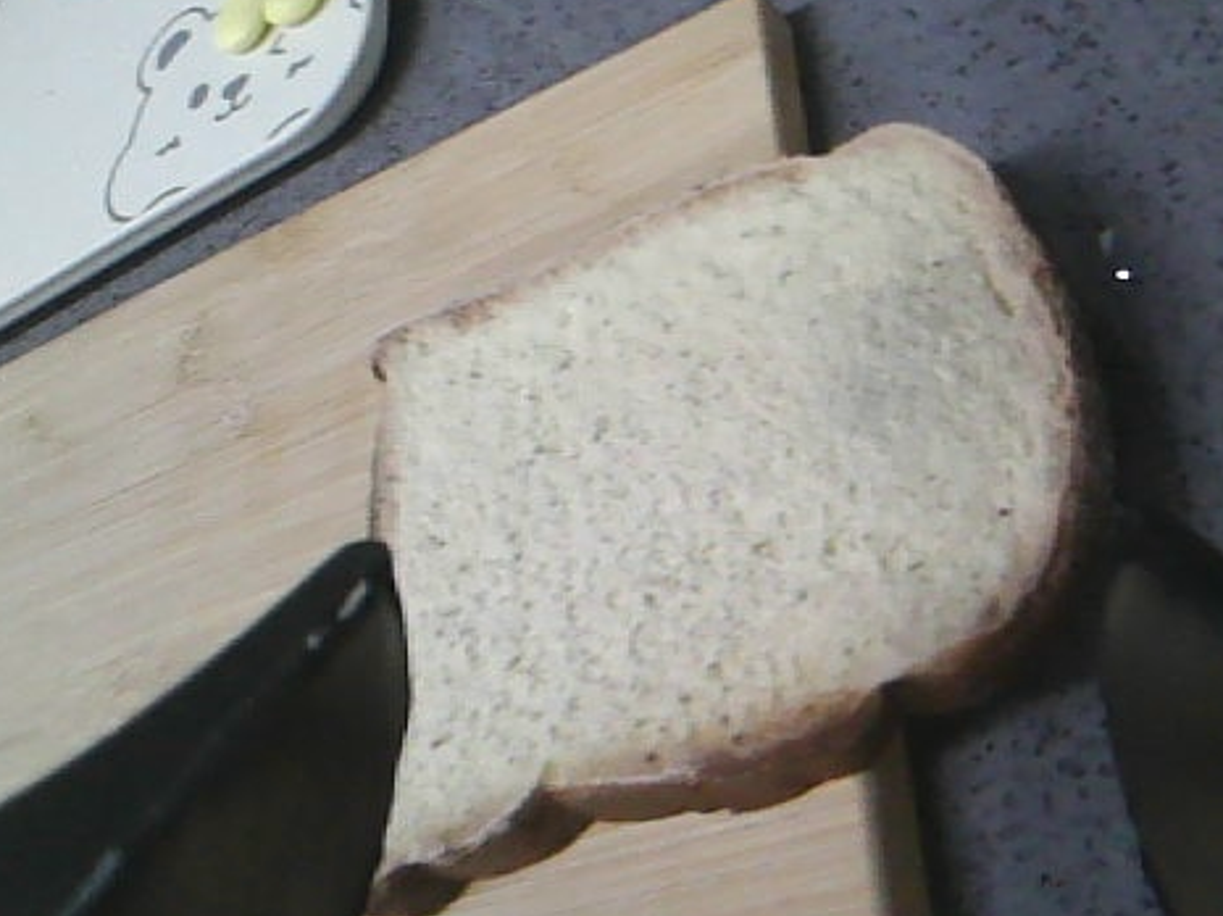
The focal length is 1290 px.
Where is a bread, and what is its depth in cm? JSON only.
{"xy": [735, 483], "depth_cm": 21.1}
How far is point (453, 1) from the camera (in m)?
0.384
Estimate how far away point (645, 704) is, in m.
0.200
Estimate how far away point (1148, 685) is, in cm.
10.2
